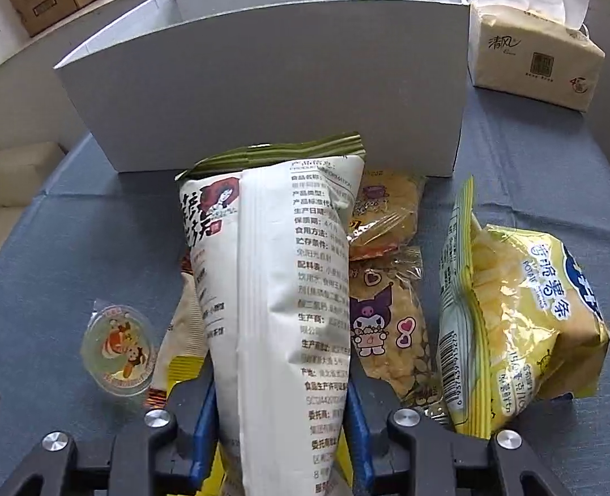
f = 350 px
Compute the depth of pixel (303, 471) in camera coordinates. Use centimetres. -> 6.8 cm.
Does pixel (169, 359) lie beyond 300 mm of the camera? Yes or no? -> No.
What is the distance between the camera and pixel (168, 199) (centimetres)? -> 24.9 cm.
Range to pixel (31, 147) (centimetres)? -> 67.0 cm.
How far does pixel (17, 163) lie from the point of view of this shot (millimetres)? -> 646 mm.
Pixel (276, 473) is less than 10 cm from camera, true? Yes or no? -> Yes.
